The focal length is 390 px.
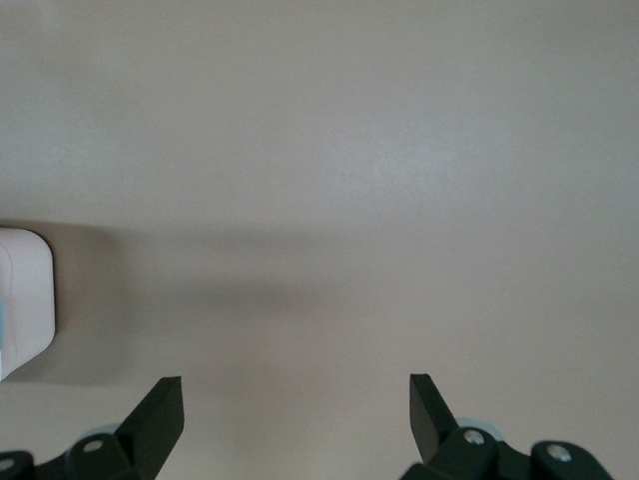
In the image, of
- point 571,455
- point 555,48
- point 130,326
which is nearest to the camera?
point 571,455

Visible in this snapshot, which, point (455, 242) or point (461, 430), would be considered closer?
point (461, 430)

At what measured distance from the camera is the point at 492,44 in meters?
0.526

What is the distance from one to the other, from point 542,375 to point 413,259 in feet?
0.879

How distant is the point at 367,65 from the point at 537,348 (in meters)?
0.484

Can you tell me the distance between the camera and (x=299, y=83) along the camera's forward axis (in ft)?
1.782

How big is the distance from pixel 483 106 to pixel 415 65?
0.111 m

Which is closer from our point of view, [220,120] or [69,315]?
[220,120]

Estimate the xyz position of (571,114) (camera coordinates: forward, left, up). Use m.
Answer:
(0.533, -0.348, 0.177)

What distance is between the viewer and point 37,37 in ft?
1.801

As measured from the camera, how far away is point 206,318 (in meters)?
0.593

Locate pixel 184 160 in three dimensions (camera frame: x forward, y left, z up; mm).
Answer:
(564, 201, 118)

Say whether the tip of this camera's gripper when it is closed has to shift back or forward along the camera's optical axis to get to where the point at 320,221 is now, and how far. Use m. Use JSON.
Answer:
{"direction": "forward", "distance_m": 0.403}

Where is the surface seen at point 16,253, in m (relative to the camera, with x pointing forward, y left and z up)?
(0.505, 0.403, -0.016)

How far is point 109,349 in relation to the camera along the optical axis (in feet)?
1.988

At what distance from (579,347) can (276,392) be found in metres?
0.466

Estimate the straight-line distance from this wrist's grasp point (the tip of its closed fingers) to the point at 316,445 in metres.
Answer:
0.522

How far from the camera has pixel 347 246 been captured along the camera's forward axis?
57.0 cm

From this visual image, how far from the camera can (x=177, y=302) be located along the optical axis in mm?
592

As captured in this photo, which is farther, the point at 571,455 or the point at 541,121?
the point at 541,121

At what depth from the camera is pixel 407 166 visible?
0.552m

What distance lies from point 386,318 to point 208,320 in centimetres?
27.3

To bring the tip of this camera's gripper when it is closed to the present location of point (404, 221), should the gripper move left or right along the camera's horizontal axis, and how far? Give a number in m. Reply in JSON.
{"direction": "right", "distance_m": 0.131}

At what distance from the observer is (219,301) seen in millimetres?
589

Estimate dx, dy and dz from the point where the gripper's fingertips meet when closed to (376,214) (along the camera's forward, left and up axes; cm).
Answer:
(39.8, -9.1, 9.9)

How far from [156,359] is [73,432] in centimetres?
19.4

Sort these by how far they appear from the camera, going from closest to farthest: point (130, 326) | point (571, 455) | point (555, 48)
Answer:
point (571, 455) < point (555, 48) < point (130, 326)
